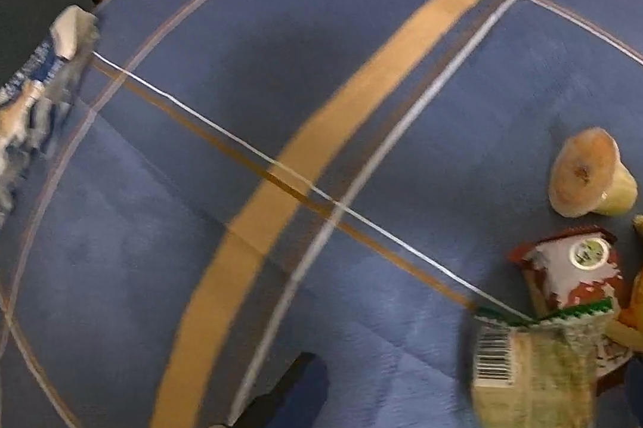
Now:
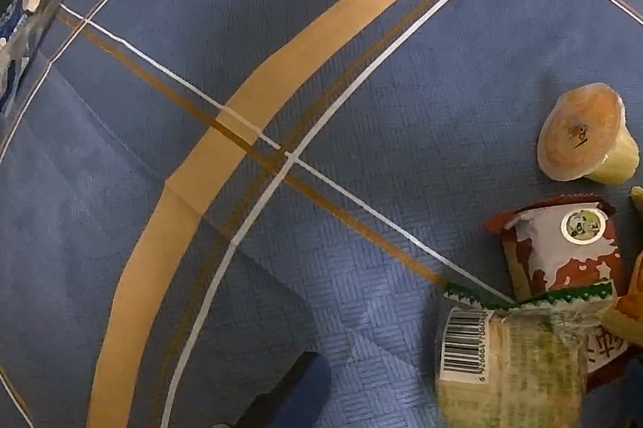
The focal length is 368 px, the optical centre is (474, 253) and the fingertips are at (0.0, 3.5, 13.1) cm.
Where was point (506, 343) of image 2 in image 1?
[528, 352]
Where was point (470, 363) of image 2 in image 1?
[500, 371]
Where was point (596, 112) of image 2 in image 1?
[596, 155]
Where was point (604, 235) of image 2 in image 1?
[607, 261]
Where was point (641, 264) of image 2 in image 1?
[639, 283]
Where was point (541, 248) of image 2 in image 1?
[554, 274]
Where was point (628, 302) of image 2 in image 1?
[628, 314]
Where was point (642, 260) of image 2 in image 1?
[640, 279]
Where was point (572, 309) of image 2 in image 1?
[581, 323]
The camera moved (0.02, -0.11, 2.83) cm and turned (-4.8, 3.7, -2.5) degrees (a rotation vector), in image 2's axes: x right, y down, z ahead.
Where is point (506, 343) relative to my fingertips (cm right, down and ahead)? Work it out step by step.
Match in image 1: (528, 352)
Lens distortion: small
Corrected for the turn = (528, 352) rotated by (4.8, -3.7, 2.5) degrees = (500, 321)
Shift in y = 321 - 343 = -22 px
Pixels from centre = 321 - 253 = 68 px
Depth = (focal length × move down - pixels from centre × move ahead) / shift = (368 × (-0.11) - 68 × 2.83) / (-22) = (-40.48 - 192.44) / (-22) = -232.92 / (-22) = 10.6 cm
Right of the camera = (x - centre x) × depth / focal length = (506 - 474) × 10.6 / 368 = 0.9 cm
Down from the camera = (y - centre y) × depth / focal length = (343 - 253) × 10.6 / 368 = 2.6 cm
From the fingertips = (right, down, depth) - fingertips = (0.9, 2.6, 10.6) - (0.0, 3.5, 13.1) = (0.9, -0.9, -2.5) cm
Between the fingers? maybe
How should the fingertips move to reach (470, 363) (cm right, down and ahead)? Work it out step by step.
Match in image 1: (500, 371)
Lens distortion: small
Corrected for the turn = (500, 371) rotated by (4.8, -3.7, 2.5) degrees = (471, 338)
Shift in y = 338 - 363 = -25 px
Pixels from centre = 338 - 253 = 85 px
Depth = (focal length × move down - pixels from centre × move ahead) / shift = (368 × (-0.11) - 85 × 2.83) / (-25) = (-40.48 - 240.55) / (-25) = -281.03 / (-25) = 11.2 cm
Right of the camera = (x - centre x) × depth / focal length = (470 - 474) × 11.2 / 368 = -0.1 cm
Down from the camera = (y - centre y) × depth / focal length = (363 - 253) × 11.2 / 368 = 3.3 cm
From the fingertips = (right, down, depth) - fingertips = (-0.1, 3.3, 11.2) - (0.0, 3.5, 13.1) = (-0.1, -0.2, -1.9) cm
Between the fingers? yes
